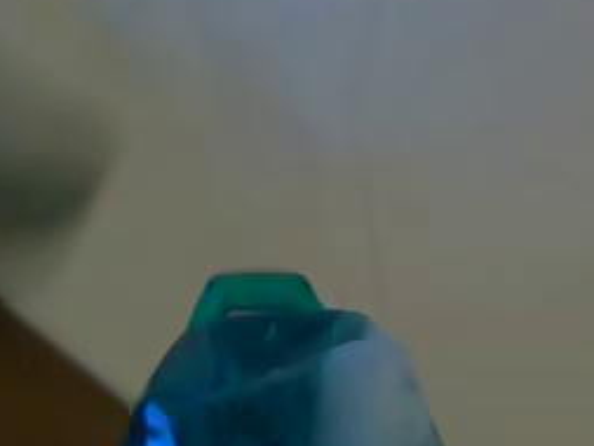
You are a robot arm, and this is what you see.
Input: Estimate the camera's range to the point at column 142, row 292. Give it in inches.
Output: 11.2
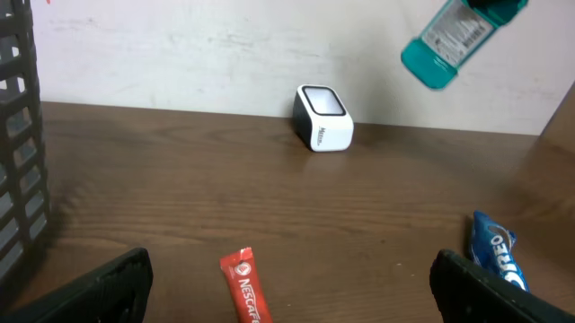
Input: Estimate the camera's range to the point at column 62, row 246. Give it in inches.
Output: 10.9
